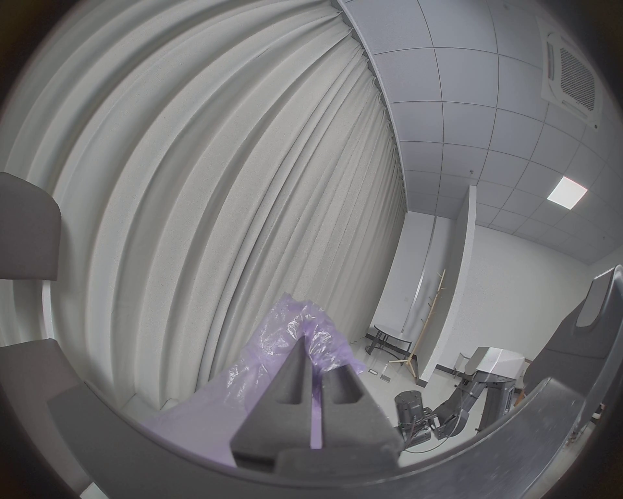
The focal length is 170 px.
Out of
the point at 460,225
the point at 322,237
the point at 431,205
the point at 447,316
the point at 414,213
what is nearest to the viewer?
the point at 322,237

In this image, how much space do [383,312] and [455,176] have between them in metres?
2.705

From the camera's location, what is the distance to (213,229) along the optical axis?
607 mm

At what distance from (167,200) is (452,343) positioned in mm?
3789

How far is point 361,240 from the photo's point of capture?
1638mm

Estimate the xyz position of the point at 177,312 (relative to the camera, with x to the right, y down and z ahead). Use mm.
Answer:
(-508, 238, 512)

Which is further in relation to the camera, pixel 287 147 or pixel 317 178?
pixel 317 178

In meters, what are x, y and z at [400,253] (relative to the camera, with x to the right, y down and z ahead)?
(1.876, 0.075, 3.266)

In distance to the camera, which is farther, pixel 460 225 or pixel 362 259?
pixel 460 225

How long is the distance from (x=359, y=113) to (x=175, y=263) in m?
1.579

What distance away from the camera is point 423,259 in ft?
9.791

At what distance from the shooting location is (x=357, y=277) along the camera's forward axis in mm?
1806

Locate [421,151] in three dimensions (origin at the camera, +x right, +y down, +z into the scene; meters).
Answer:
(1.539, -1.367, 1.855)

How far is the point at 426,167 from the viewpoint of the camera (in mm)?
2080

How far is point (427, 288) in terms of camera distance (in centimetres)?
277.7

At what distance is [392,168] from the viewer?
2.069 m

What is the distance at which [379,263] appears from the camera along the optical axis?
2.436m

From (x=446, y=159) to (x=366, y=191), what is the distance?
4.961ft

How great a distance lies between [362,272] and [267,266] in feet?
4.420

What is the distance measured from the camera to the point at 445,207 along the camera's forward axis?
2.633 meters

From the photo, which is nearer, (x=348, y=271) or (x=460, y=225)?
(x=348, y=271)

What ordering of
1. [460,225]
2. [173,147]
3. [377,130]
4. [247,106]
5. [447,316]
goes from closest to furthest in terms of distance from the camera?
[173,147] → [247,106] → [377,130] → [447,316] → [460,225]

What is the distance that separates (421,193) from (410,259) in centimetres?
131.6
